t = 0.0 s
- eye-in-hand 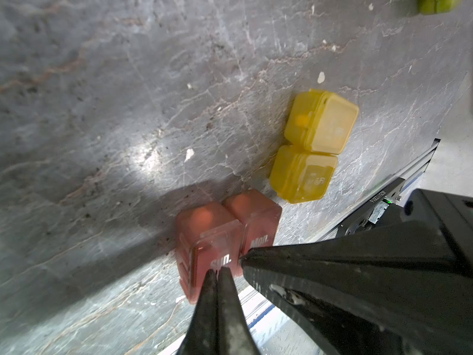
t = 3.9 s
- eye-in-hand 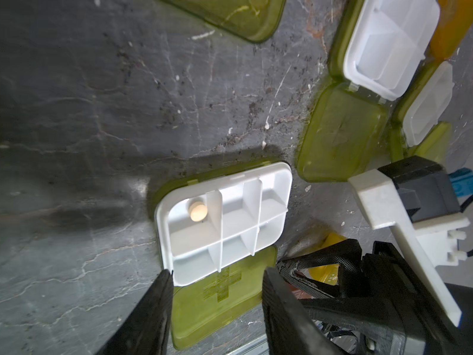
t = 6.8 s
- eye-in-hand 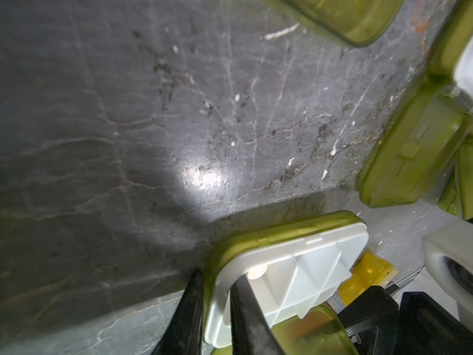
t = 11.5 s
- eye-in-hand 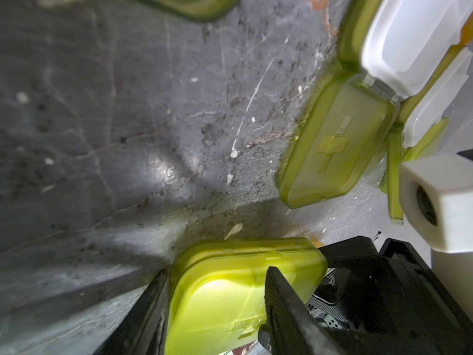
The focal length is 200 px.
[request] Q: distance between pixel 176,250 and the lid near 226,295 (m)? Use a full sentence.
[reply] From pixel 176,250 to the lid near 226,295 it is 0.031m.
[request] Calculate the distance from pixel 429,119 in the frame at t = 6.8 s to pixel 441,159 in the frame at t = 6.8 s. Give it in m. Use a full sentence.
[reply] Pixel 429,119 in the frame at t = 6.8 s and pixel 441,159 in the frame at t = 6.8 s are 0.062m apart.
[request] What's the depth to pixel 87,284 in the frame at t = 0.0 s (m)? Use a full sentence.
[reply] Pixel 87,284 in the frame at t = 0.0 s appears at a camera distance of 0.080m.
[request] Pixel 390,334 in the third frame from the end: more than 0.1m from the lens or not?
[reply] yes
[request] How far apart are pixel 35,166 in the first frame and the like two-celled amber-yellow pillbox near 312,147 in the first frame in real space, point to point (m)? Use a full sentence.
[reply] As the crow flies, pixel 35,166 in the first frame to the like two-celled amber-yellow pillbox near 312,147 in the first frame is 0.114m.
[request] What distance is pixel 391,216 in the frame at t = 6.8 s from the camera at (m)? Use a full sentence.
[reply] Measured from the camera, pixel 391,216 in the frame at t = 6.8 s is 0.211m away.
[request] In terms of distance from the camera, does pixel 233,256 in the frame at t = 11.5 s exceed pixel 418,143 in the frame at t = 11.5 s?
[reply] no
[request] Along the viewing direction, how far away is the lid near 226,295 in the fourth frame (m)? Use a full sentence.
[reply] The lid near 226,295 in the fourth frame sits 0.096m from the camera.
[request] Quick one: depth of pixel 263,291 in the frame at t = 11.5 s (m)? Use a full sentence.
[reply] Measured from the camera, pixel 263,291 in the frame at t = 11.5 s is 0.108m away.
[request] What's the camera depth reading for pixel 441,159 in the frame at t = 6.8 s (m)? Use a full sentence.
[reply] Looking through the camera, pixel 441,159 in the frame at t = 6.8 s is about 0.174m away.
